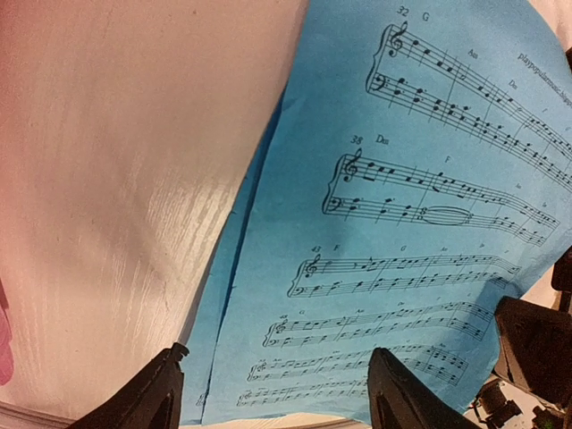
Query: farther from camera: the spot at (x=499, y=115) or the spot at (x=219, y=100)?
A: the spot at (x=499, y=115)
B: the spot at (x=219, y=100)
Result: A: the spot at (x=499, y=115)
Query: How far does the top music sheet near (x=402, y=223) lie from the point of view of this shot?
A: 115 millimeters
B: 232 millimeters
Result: A: 115 millimeters
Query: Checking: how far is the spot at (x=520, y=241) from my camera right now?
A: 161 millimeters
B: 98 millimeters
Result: A: 161 millimeters
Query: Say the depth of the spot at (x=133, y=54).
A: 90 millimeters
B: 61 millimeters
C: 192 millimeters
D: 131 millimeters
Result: B: 61 millimeters
